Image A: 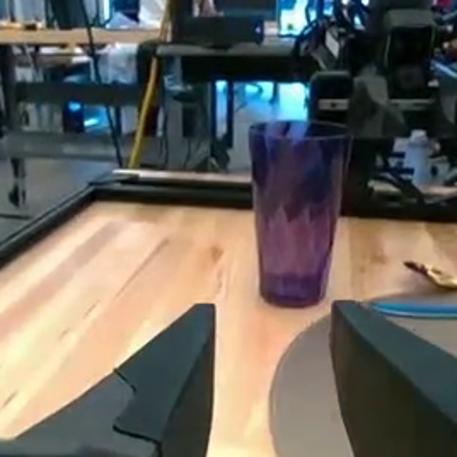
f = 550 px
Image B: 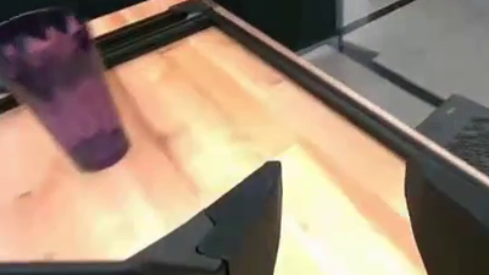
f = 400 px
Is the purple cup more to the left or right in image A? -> Right.
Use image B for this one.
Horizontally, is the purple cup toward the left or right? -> Left.
